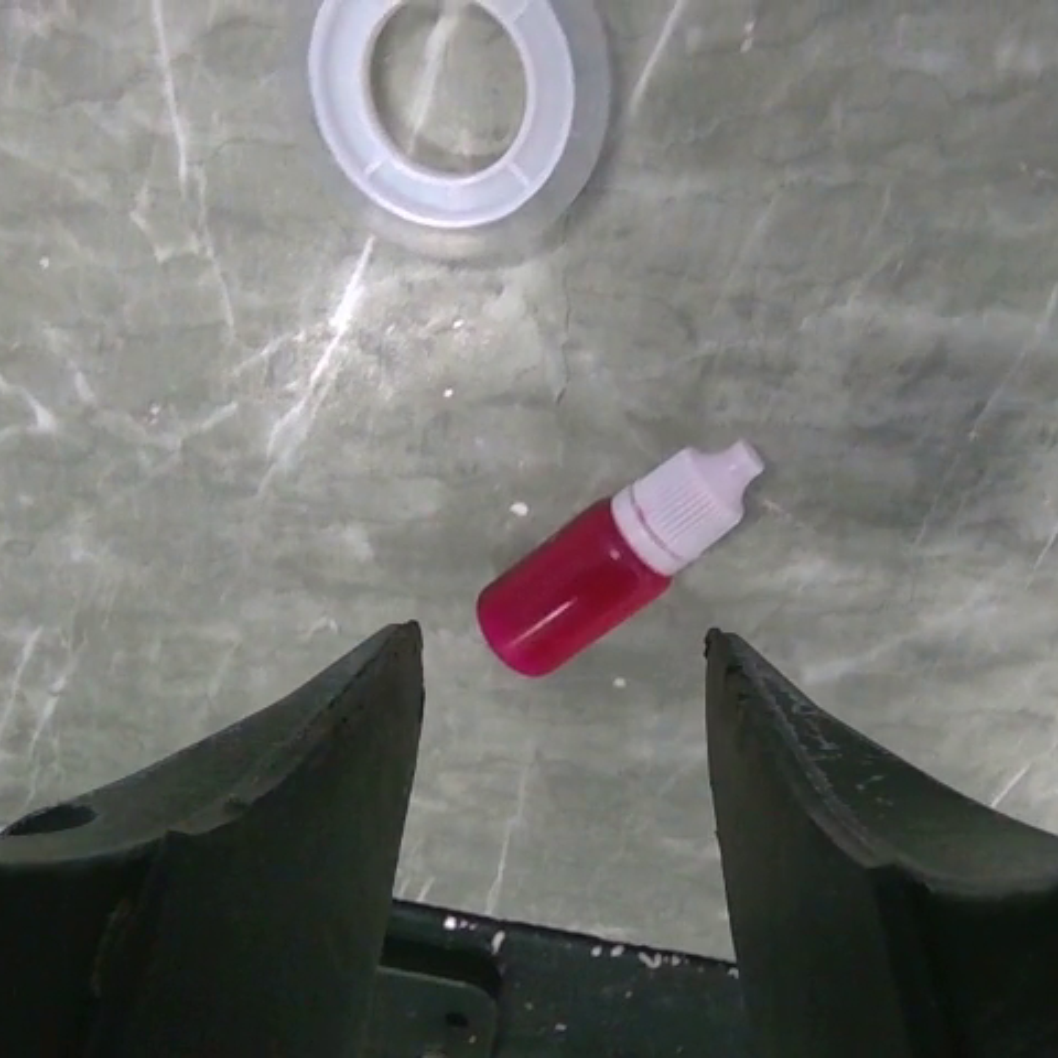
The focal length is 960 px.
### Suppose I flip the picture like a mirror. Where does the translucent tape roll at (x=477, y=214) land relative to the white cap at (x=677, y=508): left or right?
right

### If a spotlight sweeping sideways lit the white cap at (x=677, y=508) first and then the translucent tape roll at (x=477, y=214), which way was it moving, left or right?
left

